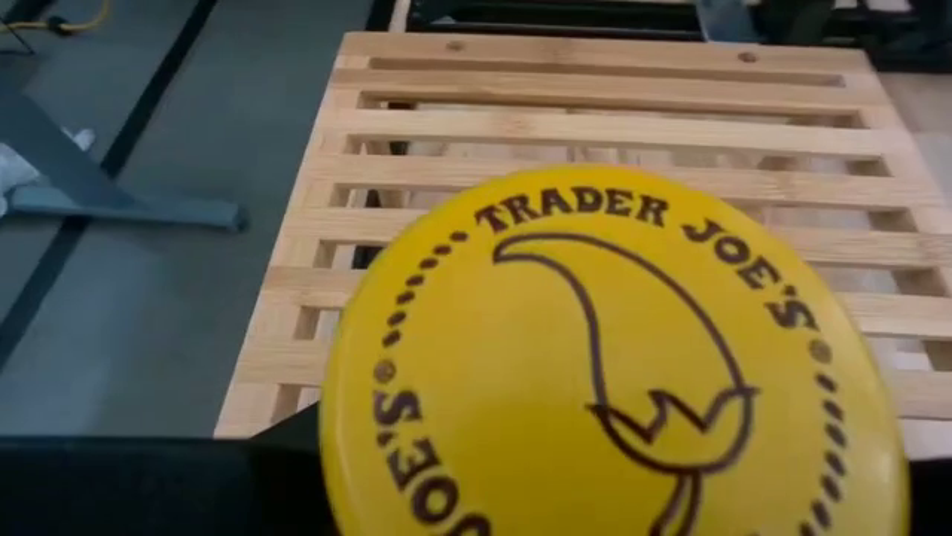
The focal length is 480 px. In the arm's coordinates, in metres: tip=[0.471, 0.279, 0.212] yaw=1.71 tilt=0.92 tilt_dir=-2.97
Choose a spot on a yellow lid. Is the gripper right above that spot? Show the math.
Yellow lid: pixel (610, 365)
Where the gripper would land: (521, 414)
Offset right in the image ≈ 0.008 m
Offset up in the image ≈ -0.021 m (measured parallel to the ground, though from here the point appears above the landing spot)
Image right, in the arm's axes = (cos(yaw), sin(yaw)) = (cos(1.71), sin(1.71)) = (-0.139, 0.990)
Image up, in the arm's axes = (-sin(yaw), cos(yaw)) = (-0.990, -0.139)
Move = offset right × image right + offset up × image up = 0.008 × (-0.139, 0.990) + (-0.021) × (-0.990, -0.139) = (0.020, 0.011) m
New position = tip + move = (0.471, 0.279) + (0.020, 0.011) = (0.491, 0.290) m
Length of the move = √(0.020² + 0.011²) = 0.023 m
Lined up (within 0.02 m)? 0.023 ≥ 0.02, so no
